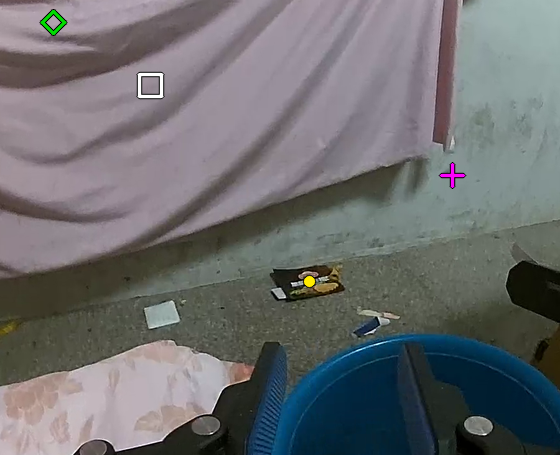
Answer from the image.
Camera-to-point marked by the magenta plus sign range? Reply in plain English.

The distance between the lens and the point marked by the magenta plus sign is 1256 millimetres.

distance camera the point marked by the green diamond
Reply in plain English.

By my estimate, the point marked by the green diamond is 678 millimetres from the camera.

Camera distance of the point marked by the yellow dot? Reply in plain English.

The point marked by the yellow dot appears at a camera distance of 1186 millimetres.

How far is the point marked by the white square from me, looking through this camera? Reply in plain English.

By my estimate, the point marked by the white square is 828 millimetres from the camera.

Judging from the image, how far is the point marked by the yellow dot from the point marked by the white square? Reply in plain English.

The segment joining the point marked by the yellow dot and the point marked by the white square has a length of 739 millimetres.

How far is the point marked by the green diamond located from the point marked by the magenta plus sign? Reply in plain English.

The point marked by the green diamond and the point marked by the magenta plus sign are 1318 millimetres apart.

